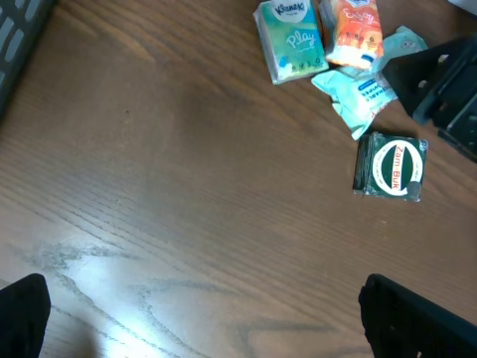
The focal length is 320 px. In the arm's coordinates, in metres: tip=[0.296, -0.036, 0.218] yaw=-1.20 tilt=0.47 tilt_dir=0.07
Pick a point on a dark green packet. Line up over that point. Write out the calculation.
Dark green packet: pixel (391, 157)
Spot straight below the gripper: (167, 210)
Gap right in the image ≈ 0.222 m
Gap up in the image ≈ 0.055 m
Image right, in the arm's axes = (cos(yaw), sin(yaw)) = (cos(-1.20), sin(-1.20)) = (0.362, -0.932)
Image up, in the arm's axes = (-sin(yaw), cos(yaw)) = (0.932, 0.362)
Move = gap right × image right + gap up × image up = 0.222 × (0.362, -0.932) + 0.055 × (0.932, 0.362) = (0.132, -0.187) m
Target = tip + move = (0.296, -0.036) + (0.132, -0.187) = (0.428, -0.223) m
Distance to move = √(0.132² + (-0.187)²) = 0.229 m
Lined up before moving (within 0.02 m)? 0.229 ≥ 0.02, so no
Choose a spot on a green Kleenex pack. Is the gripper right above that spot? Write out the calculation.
Green Kleenex pack: pixel (284, 16)
Spot straight below the gripper: (167, 210)
Gap right in the image ≈ 0.106 m
Gap up in the image ≈ 0.184 m
Image right, in the arm's axes = (cos(yaw), sin(yaw)) = (cos(-1.20), sin(-1.20)) = (0.362, -0.932)
Image up, in the arm's axes = (-sin(yaw), cos(yaw)) = (0.932, 0.362)
Move = gap right × image right + gap up × image up = 0.106 × (0.362, -0.932) + 0.184 × (0.932, 0.362) = (0.210, -0.032) m
Target = tip + move = (0.296, -0.036) + (0.210, -0.032) = (0.506, -0.068) m
Distance to move = √(0.210² + (-0.032)²) = 0.212 m
Lined up (within 0.02 m)? 0.212 ≥ 0.02, so no
